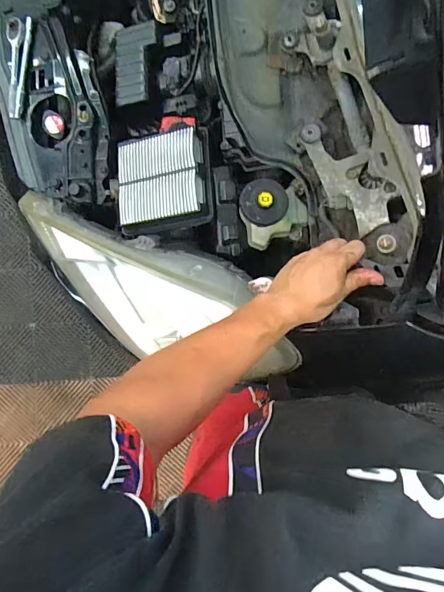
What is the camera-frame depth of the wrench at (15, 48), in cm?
81.3
